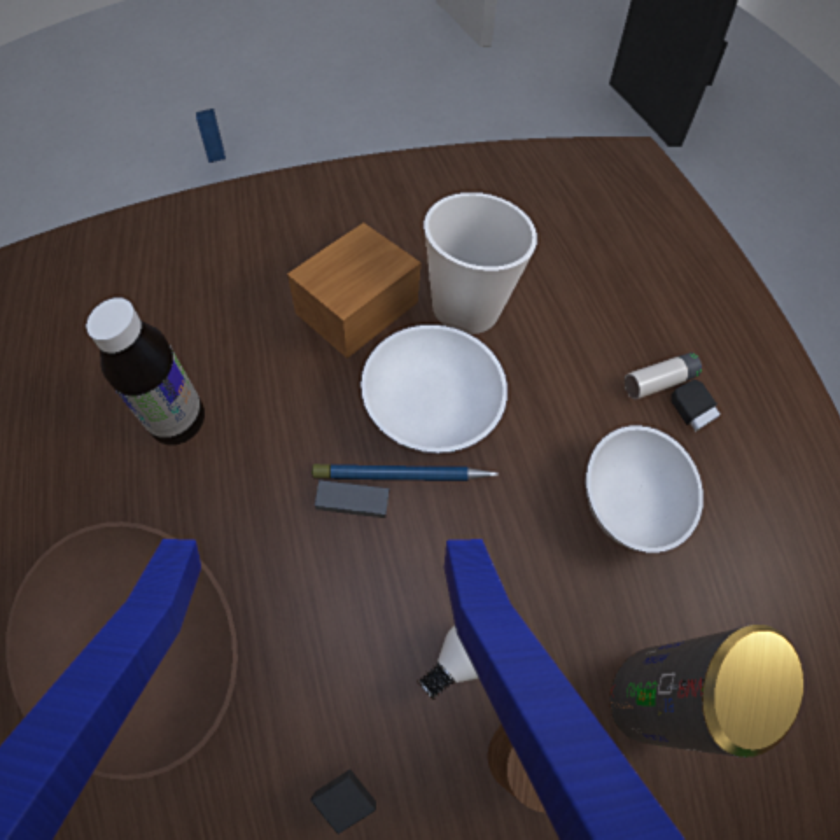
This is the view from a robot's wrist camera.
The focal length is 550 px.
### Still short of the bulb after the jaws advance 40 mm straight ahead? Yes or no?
Yes.

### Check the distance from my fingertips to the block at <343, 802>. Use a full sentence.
From the end effector fingertips to the block at <343, 802> it is 219 mm.

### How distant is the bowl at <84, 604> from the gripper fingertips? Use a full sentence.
The distance from the fingertips to the bowl at <84, 604> is 283 mm.

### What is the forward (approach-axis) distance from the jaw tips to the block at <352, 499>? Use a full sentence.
In the gripper's forward direction, the gap from the tips to the block at <352, 499> measures 195 mm.

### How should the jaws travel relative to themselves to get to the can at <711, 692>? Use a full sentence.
Expressed in the hand's own frame, the displacement to the can at <711, 692> is 169 mm to the right, 105 mm down and 13 mm forward.

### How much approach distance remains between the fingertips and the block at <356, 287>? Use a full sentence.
The approach depth from the fingertips to the block at <356, 287> is about 286 mm.

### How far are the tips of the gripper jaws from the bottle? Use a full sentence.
From the fingertips, the distance to the bottle comes to 223 mm.

